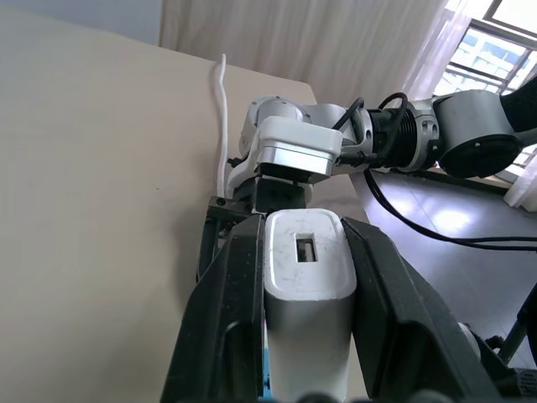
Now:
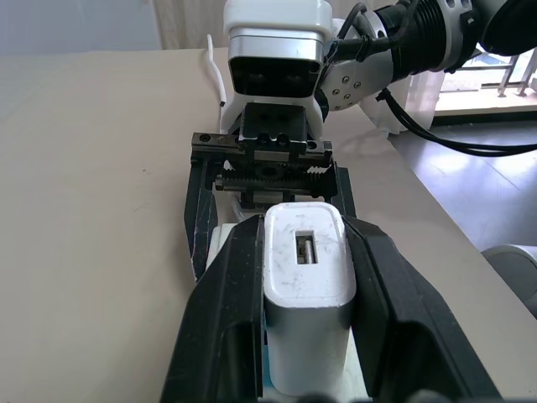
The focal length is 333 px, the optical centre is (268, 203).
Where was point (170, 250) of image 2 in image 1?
[174, 275]
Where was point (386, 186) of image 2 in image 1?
hidden
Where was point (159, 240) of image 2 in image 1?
[165, 264]
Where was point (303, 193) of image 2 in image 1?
hidden
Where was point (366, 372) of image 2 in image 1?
on the gripper
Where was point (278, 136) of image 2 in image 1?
hidden
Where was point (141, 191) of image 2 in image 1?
[149, 210]
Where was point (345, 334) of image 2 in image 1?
on the gripper
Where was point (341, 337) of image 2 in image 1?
on the gripper
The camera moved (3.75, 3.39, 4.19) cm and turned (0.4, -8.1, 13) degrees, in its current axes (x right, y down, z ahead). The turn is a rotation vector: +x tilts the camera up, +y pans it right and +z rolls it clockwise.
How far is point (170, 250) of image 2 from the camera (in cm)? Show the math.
Same point in image 1: (174, 275)
Lens distortion: small
With the camera's turn undone = (174, 275) rotated by (-0.4, 8.1, -13) degrees = (241, 289)
Parallax in x = 241 - 170 = 71 px
Pixels from centre = 241 - 268 = -27 px
Depth = (focal length × move right - pixels from centre × move ahead) / parallax = (333 × 3.75 - (-27) × 4.19) / 71 = (1248.75 - (-113.13)) / 71 = 1361.88 / 71 = 19.2 cm
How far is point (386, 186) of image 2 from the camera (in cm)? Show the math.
Same point in image 1: hidden, so can't triangulate
Estimated depth ≈ 24.5 cm
